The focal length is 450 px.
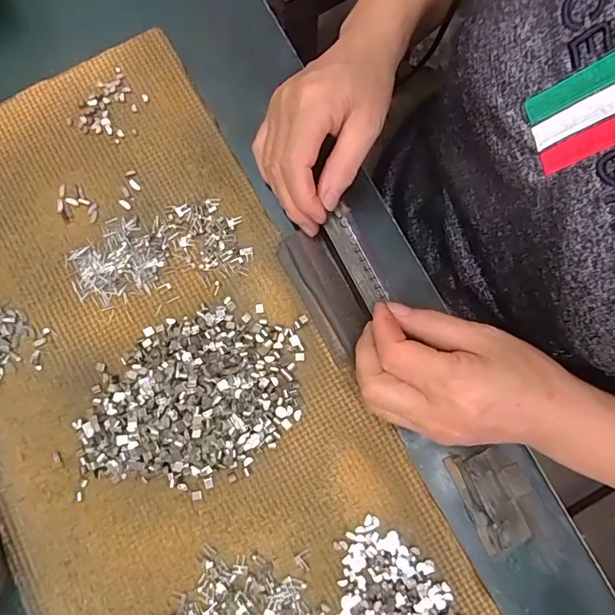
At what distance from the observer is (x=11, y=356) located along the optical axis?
0.32 meters

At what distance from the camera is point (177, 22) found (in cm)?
45.5

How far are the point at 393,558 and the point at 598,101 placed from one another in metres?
0.28

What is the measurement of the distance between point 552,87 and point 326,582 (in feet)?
1.03

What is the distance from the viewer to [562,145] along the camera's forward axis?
0.23 metres

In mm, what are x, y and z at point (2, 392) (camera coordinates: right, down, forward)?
(-214, 60, 314)

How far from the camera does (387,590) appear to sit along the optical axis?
284 millimetres

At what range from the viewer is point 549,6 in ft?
0.71

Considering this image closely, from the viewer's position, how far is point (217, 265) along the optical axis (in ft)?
1.07

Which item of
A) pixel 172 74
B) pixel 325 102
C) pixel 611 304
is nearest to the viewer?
pixel 611 304

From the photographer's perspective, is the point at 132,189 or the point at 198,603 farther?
the point at 132,189

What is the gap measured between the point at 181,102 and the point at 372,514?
0.33 m

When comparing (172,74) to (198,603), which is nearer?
(198,603)

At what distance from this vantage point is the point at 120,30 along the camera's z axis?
443mm

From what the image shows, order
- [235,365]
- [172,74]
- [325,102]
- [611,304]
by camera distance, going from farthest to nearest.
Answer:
[172,74] > [235,365] > [325,102] > [611,304]

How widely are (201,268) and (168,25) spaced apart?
0.976ft

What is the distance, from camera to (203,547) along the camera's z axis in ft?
0.97

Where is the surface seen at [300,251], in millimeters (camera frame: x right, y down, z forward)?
(-5, -40, 325)

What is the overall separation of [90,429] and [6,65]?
35.3cm

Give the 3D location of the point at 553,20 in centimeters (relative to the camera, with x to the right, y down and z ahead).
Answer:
(11.8, -13.8, 21.5)

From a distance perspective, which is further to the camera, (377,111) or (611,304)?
(377,111)

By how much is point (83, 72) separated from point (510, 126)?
31.6 cm

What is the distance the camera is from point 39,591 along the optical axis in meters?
0.29
